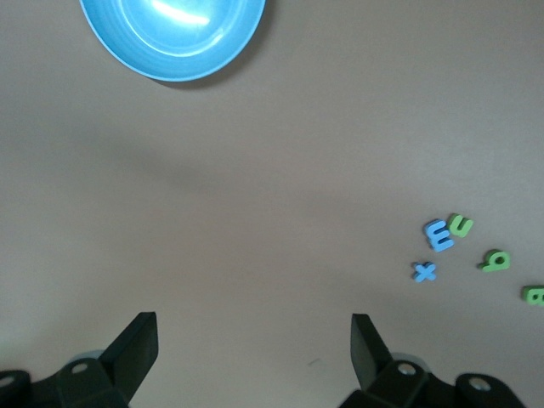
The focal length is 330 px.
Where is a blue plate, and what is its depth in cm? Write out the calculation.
Position in the image: (168, 40)
Edge pixels: (100, 40), (247, 40)
Size in pixels = 247 - 100 = 147 px
Actual size ≈ 15.8 cm
Distance = focal length * actual size / size in pixels = 330 * 15.8 / 147 = 35.5 cm
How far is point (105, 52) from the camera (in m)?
0.375
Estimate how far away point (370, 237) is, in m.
0.412
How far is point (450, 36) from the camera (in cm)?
35.1
